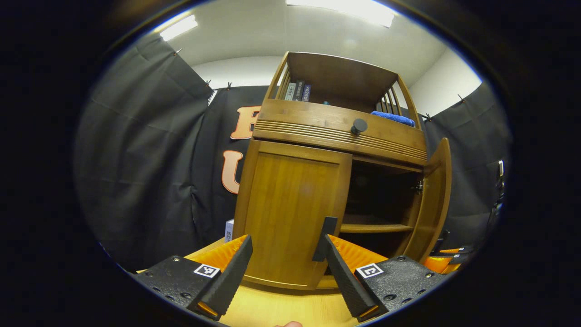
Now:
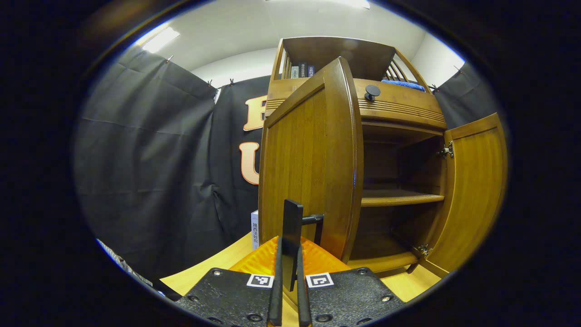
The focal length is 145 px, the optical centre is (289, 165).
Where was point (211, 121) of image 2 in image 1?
[201, 122]
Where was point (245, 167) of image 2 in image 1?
[226, 174]
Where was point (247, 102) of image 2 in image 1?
[239, 110]
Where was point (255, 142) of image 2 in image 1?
[240, 152]
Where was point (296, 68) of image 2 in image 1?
[293, 85]
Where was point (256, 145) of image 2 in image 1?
[240, 155]
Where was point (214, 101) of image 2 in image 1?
[208, 102]
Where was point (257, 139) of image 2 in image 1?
[242, 149]
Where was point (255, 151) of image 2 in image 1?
[238, 161]
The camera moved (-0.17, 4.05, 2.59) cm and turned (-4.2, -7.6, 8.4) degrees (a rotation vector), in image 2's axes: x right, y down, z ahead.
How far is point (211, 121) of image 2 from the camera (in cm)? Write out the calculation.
In image 1: (201, 122)
Lens distortion: too large to triangulate
Depth ~ 102.7 cm
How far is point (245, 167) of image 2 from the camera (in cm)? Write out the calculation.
In image 1: (226, 174)
Lens distortion: small
With the camera's turn undone = (226, 174) rotated by (4.2, 7.6, -8.4) degrees = (249, 171)
Disparity in x = 249 - 245 = 4 px, too small to triangulate
Depth ~ 95.9 cm
